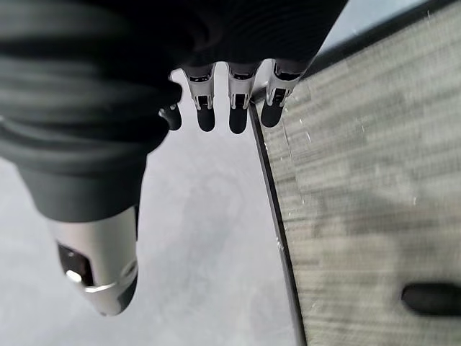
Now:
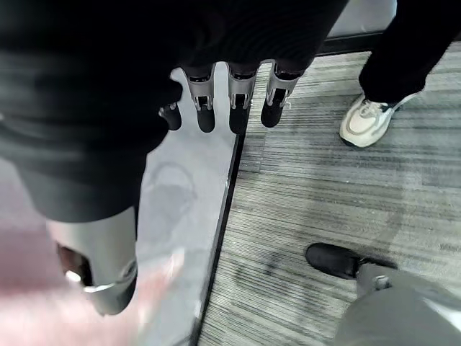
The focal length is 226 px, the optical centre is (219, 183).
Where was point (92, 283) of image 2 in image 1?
on the gripper
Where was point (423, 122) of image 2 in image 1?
out of view
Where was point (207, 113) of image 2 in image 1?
on the gripper
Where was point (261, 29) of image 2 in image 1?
on the gripper
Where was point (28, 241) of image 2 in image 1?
out of view
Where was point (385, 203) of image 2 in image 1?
out of view
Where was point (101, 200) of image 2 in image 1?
on the gripper
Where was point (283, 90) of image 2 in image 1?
on the gripper
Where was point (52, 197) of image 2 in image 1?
on the gripper
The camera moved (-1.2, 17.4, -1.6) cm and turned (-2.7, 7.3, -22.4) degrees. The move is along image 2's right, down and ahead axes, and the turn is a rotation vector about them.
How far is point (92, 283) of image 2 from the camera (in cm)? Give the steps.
In image 1: it moves with the camera, so can't triangulate
Depth ~ 7.9 cm
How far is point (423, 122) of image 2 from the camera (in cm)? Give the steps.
In image 1: out of view, so can't triangulate
Depth ~ 57.2 cm
